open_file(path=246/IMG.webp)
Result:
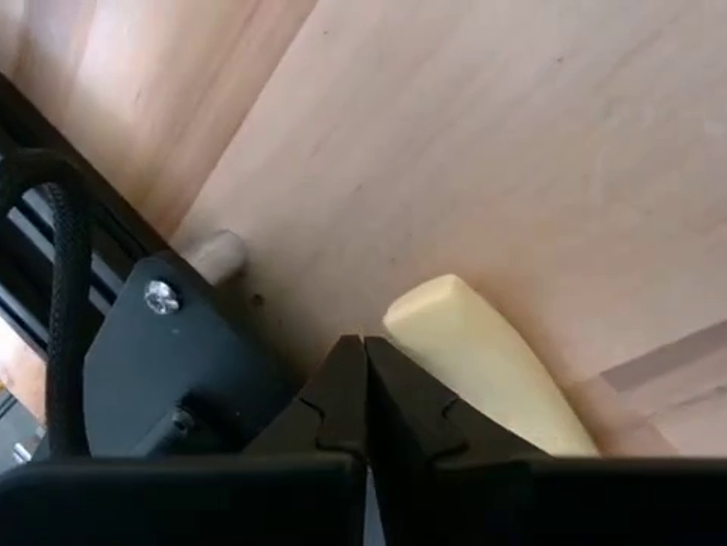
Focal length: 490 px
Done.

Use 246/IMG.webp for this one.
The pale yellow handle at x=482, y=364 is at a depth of 9.8 centimetres.
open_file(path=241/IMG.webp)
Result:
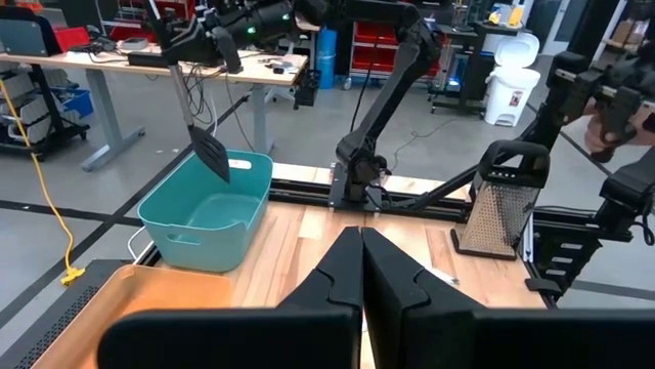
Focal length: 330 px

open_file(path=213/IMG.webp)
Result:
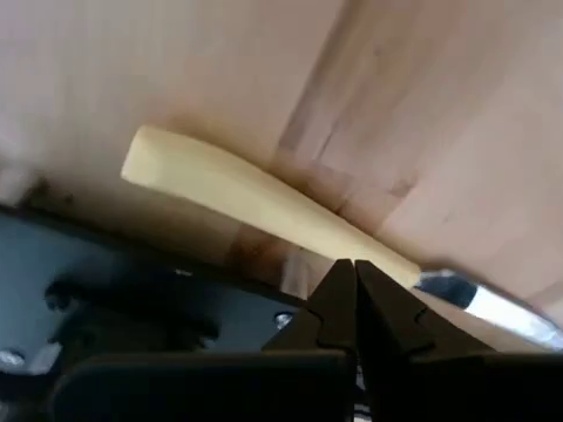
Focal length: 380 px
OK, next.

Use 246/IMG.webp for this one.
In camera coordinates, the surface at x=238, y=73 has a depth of 10.5 centimetres.
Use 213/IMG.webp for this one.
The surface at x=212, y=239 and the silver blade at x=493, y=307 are 12.0 centimetres apart.
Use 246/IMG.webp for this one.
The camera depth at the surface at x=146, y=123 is 12.2 centimetres.
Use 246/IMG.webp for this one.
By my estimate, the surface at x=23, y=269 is 15.6 centimetres from the camera.
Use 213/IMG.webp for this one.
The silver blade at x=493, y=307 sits 15.3 centimetres from the camera.
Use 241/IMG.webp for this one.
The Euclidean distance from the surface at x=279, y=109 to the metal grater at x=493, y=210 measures 328.5 centimetres.
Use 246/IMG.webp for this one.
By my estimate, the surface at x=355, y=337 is 10.4 centimetres from the camera.
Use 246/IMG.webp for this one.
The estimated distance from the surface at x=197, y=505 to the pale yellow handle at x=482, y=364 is 7.2 centimetres.
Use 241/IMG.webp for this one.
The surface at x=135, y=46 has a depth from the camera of 214.2 centimetres.
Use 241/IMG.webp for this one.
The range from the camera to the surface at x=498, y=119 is 360.2 centimetres.
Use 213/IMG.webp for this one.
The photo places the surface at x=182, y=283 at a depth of 13.6 centimetres.
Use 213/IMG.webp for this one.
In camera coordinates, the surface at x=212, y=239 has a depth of 15.1 centimetres.
